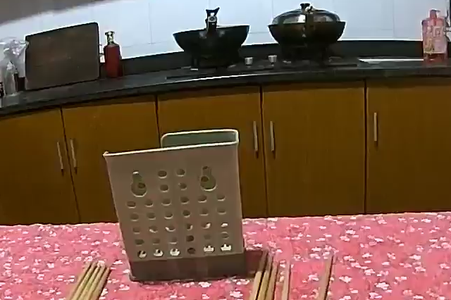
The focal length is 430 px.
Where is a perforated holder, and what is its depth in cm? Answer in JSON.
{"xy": [176, 196], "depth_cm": 42.3}
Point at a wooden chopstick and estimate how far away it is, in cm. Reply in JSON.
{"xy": [321, 295], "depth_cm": 40.6}
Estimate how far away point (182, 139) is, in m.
0.461
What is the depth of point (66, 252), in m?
0.520
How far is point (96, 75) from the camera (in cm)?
195.3
